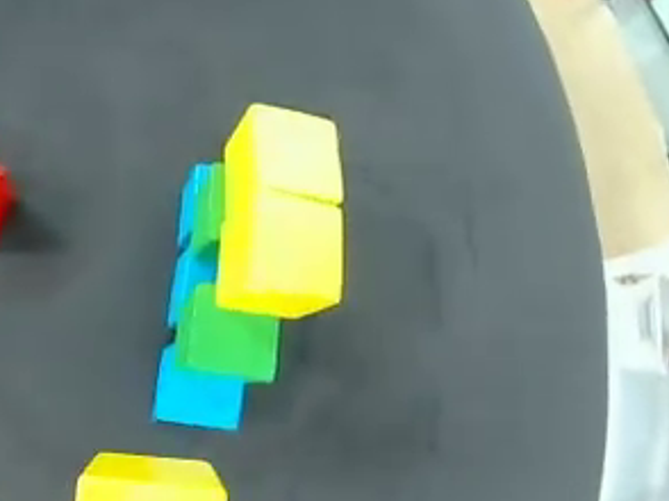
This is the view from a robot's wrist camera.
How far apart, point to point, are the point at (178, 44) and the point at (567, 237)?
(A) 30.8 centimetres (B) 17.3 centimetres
(A) 30.8 centimetres

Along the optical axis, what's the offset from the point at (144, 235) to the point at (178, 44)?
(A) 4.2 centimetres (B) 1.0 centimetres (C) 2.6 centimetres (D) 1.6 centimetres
(A) 4.2 centimetres

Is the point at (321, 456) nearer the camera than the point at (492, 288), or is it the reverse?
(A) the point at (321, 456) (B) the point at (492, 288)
(A) the point at (321, 456)

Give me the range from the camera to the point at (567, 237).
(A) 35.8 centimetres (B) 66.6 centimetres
(A) 35.8 centimetres

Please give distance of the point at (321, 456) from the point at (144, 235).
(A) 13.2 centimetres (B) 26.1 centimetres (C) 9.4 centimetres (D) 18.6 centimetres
(A) 13.2 centimetres

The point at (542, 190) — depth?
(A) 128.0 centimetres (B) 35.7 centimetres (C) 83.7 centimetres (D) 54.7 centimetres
(B) 35.7 centimetres

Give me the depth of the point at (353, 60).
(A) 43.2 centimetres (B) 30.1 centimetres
(B) 30.1 centimetres

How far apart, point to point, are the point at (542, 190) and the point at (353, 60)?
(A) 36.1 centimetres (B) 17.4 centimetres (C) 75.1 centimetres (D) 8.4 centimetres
(B) 17.4 centimetres

